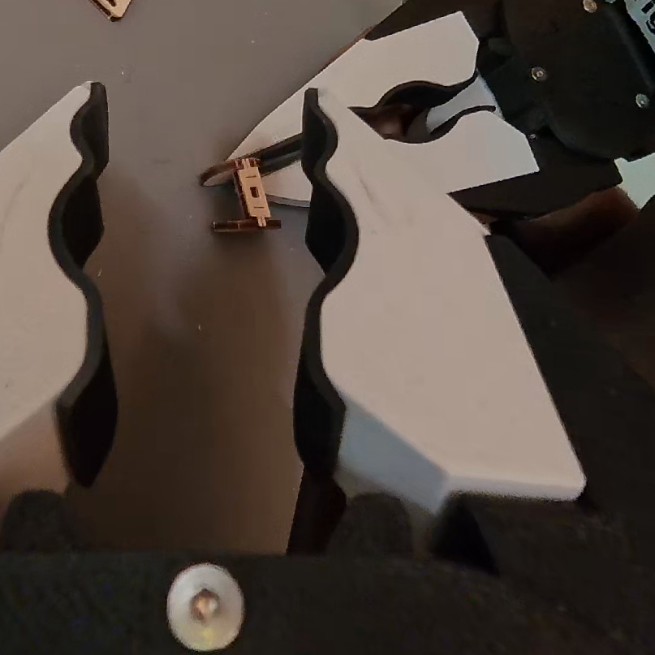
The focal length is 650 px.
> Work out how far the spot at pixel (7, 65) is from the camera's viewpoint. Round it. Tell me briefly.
The estimated depth of the spot at pixel (7, 65) from the camera is 0.14 meters.
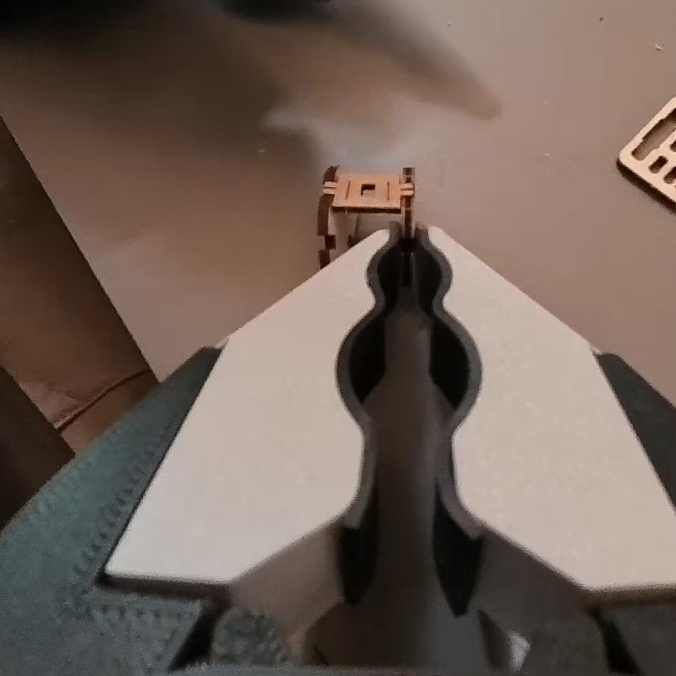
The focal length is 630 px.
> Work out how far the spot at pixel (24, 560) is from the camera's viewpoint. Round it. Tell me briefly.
The estimated depth of the spot at pixel (24, 560) from the camera is 0.07 meters.
